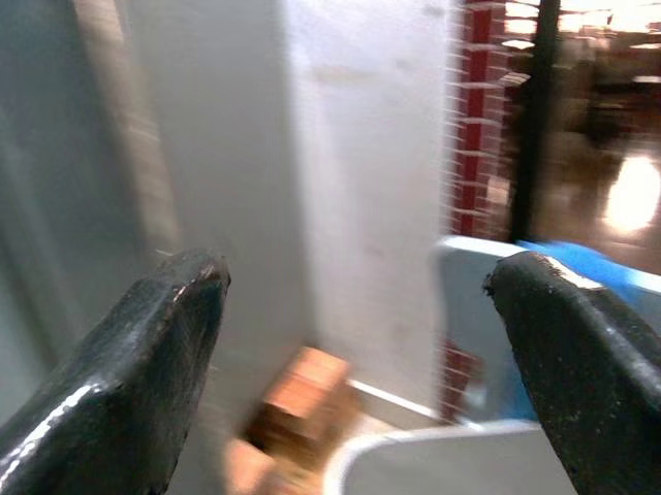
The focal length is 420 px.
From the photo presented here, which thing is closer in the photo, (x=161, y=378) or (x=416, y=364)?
(x=161, y=378)

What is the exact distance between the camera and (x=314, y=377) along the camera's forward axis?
979 millimetres

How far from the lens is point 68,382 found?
0.056 m

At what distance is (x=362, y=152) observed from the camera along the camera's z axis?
82.7 cm

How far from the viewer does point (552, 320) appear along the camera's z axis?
0.076m

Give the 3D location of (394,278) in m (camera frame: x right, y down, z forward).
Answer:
(0.140, 0.080, 0.892)

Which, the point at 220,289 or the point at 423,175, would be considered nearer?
the point at 220,289

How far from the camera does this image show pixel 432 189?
79.0 centimetres

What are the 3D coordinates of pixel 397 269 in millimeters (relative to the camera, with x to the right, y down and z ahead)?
(145, 59, 879)

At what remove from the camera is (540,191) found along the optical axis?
805mm

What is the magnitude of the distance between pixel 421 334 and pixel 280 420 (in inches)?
14.37

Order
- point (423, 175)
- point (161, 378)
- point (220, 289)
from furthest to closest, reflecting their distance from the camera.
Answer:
point (423, 175)
point (220, 289)
point (161, 378)

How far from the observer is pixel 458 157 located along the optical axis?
0.733 m

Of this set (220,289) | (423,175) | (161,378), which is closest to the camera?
(161,378)

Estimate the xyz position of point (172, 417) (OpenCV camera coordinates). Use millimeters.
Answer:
(-26, 30, 69)

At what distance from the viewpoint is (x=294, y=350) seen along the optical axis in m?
0.987

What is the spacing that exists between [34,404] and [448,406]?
0.978 metres

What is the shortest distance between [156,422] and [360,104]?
792 mm

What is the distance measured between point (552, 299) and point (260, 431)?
3.098 ft

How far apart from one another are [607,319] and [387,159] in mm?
765

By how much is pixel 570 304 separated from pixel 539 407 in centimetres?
2.4

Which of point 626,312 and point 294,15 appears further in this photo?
point 294,15

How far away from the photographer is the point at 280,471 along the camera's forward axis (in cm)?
91.6
